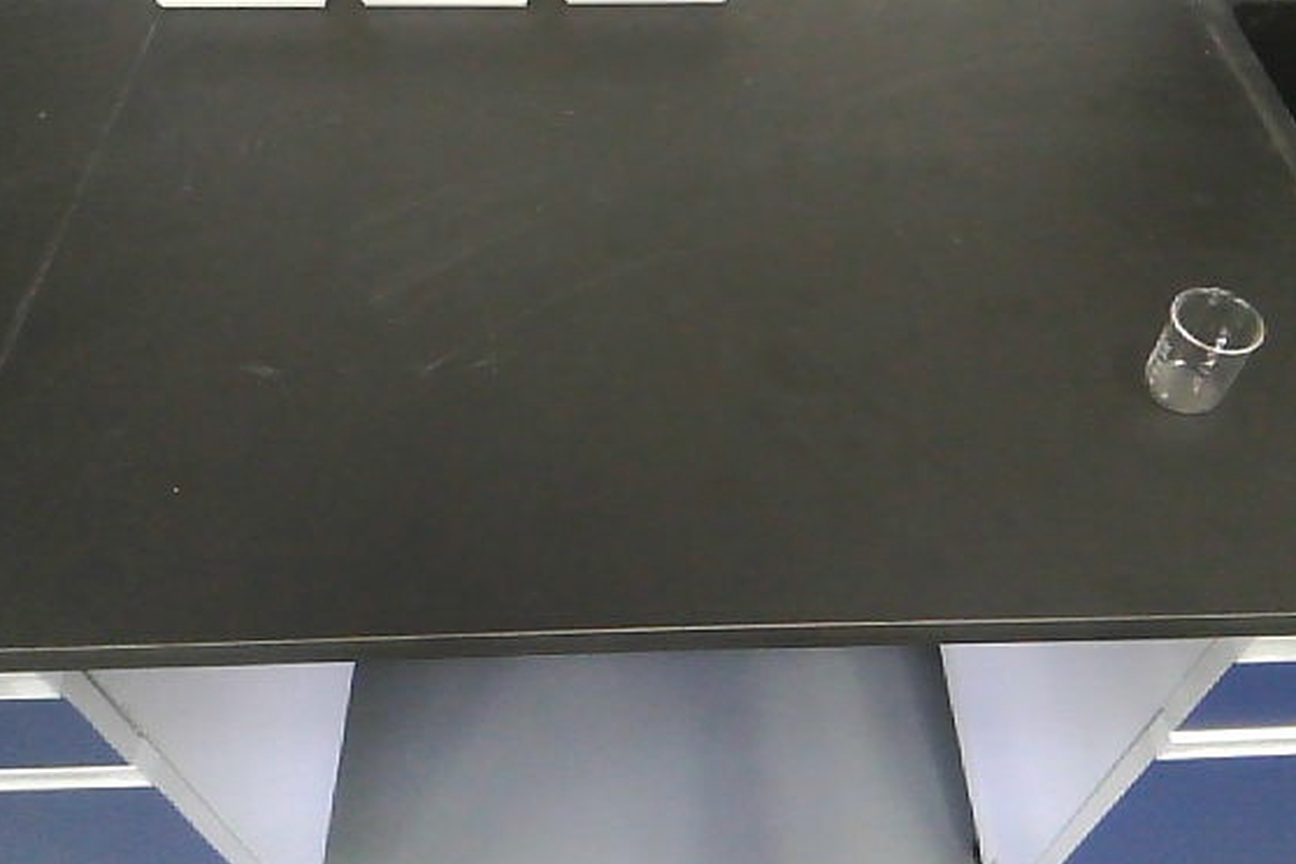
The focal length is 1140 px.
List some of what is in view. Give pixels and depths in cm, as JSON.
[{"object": "clear glass beaker", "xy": [1192, 365], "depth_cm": 66.1}]
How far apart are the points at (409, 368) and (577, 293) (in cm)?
11.3
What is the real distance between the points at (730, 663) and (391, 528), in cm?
84.2
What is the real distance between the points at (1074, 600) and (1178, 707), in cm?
22.9
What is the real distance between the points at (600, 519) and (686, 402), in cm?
9.1
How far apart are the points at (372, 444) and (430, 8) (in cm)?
42.5
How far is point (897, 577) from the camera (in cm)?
58.3
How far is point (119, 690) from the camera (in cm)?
70.3
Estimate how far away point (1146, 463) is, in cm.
63.3
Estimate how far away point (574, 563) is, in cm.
58.6
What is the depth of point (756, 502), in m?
0.61
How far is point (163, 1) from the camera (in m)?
0.90
